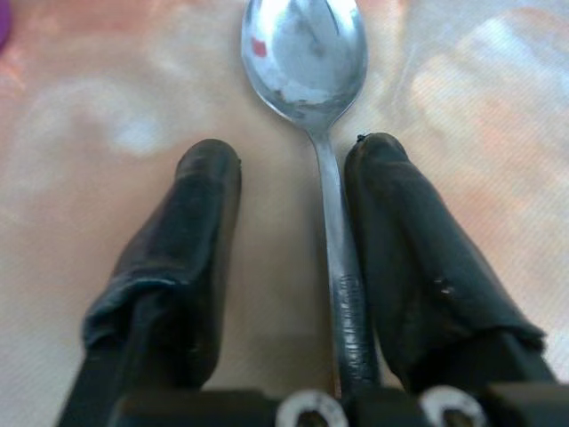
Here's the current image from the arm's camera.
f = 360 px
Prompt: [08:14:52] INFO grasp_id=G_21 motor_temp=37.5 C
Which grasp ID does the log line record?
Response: G_21

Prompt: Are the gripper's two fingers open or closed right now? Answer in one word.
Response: open

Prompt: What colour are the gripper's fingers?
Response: black

Prompt: For the spot at (87, 186) and the spot at (396, 175), which is farther from the camera?
Response: I think the spot at (87, 186).

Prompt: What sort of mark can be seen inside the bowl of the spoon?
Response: a small reddish spot

